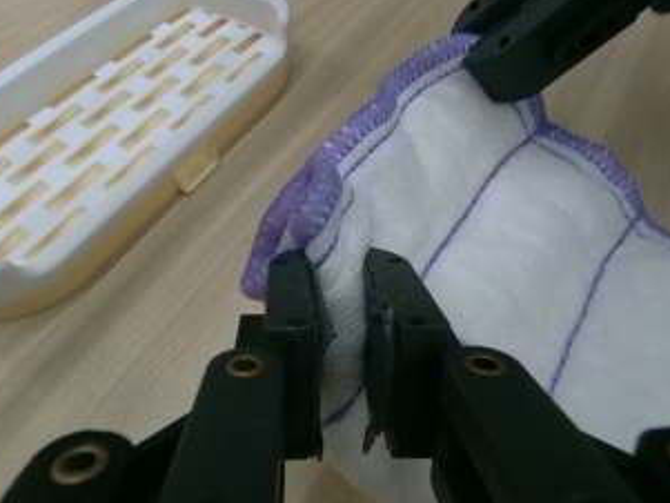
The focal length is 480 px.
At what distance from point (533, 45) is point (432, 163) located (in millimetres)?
39

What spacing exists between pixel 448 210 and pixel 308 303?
0.063m

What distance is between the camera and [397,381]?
7.5 cm

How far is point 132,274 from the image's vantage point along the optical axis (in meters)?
0.145

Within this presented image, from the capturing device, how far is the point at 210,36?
19.4cm

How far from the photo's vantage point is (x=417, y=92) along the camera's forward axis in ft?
0.408

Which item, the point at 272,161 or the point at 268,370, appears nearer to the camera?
the point at 268,370

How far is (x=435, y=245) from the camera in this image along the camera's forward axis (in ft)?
0.403

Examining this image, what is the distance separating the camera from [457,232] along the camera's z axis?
12.8 cm

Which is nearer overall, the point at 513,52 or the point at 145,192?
the point at 513,52

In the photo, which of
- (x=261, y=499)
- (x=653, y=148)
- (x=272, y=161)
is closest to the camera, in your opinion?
(x=261, y=499)

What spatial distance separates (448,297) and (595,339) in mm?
41

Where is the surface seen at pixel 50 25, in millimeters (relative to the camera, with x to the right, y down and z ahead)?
(-129, -103, 208)

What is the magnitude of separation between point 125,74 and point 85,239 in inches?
3.01

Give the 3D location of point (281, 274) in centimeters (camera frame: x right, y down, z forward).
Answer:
(-1.0, 0.4, 8.9)

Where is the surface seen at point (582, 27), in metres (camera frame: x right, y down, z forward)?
(0.062, -0.057, 0.128)

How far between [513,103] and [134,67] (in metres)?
0.136

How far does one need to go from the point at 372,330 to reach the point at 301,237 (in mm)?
25

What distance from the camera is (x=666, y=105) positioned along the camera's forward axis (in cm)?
21.8

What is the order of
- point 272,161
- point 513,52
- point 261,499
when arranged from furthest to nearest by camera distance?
point 272,161 → point 513,52 → point 261,499

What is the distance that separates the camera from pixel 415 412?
0.075 meters

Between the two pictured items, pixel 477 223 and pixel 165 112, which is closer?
pixel 477 223

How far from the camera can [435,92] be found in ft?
0.417
